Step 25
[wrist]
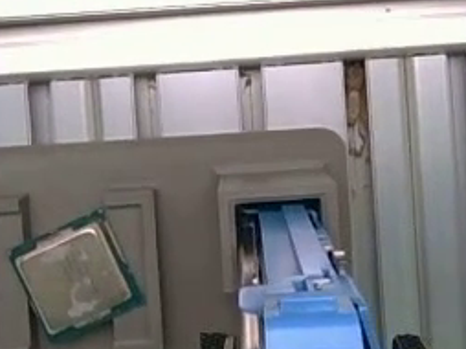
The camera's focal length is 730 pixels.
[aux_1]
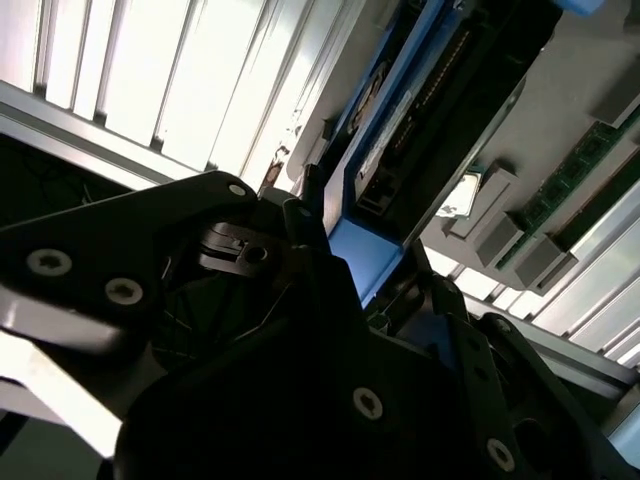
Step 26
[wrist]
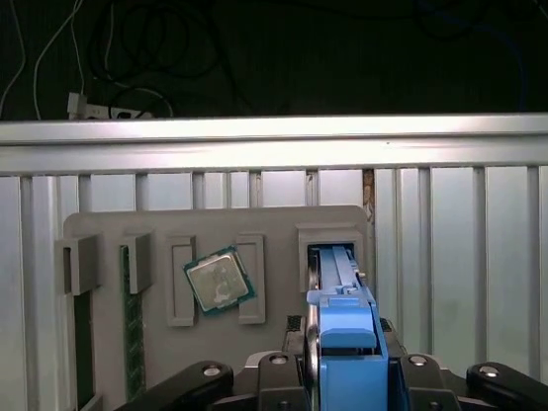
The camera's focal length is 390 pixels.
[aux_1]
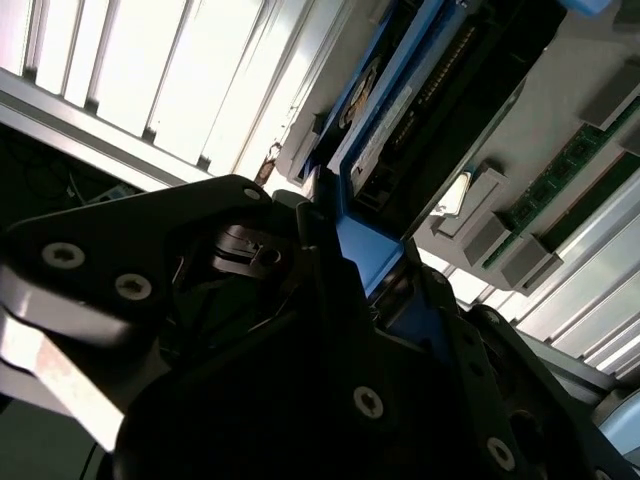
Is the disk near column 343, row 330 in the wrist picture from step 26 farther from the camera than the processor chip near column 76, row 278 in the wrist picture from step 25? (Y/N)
N
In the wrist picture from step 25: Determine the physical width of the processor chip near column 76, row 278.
36 mm
